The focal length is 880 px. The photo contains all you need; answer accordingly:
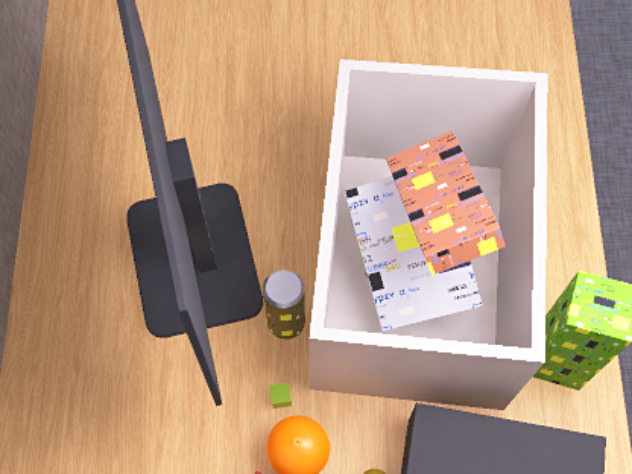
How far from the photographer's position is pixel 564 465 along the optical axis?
1.053m

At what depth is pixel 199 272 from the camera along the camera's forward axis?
125.0 centimetres

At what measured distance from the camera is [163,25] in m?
1.447

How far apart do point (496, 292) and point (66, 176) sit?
0.661 m

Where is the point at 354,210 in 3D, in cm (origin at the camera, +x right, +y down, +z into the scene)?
(5.1, -3.5, 117.8)

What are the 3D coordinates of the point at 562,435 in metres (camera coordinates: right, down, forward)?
(0.297, 0.239, 1.068)

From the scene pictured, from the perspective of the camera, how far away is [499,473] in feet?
3.438

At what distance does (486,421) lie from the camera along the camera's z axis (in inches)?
42.30

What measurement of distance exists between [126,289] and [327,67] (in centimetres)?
47.7

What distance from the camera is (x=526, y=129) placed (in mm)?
1163

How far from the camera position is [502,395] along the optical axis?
43.94 inches

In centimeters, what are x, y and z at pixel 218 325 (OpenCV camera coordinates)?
(-13.8, 12.5, 122.3)

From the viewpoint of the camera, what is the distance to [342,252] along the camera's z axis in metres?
1.272

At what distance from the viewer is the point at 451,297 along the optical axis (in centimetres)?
113.8
